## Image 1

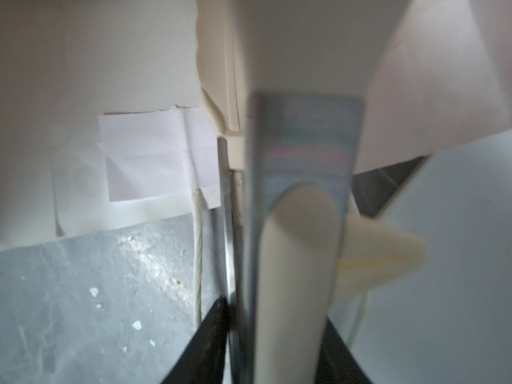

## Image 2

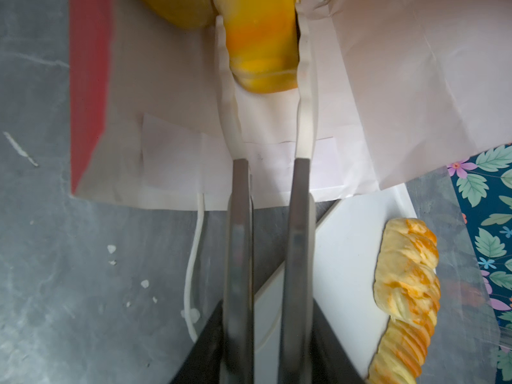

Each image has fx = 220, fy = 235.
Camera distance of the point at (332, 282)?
approximately 21.6 centimetres
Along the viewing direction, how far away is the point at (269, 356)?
approximately 17.2 centimetres
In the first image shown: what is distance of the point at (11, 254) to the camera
approximately 11.7 centimetres
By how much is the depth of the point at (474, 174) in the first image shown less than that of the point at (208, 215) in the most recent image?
5.0 centimetres
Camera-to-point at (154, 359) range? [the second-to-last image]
approximately 11.5 centimetres
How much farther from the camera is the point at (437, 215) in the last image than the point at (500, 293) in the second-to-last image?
27.4 centimetres
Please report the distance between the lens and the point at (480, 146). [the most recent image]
approximately 12.7 centimetres
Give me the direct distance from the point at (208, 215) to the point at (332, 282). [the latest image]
approximately 14.2 centimetres
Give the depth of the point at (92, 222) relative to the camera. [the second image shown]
approximately 12.5 centimetres
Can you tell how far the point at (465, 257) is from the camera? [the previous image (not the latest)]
approximately 11.0 centimetres
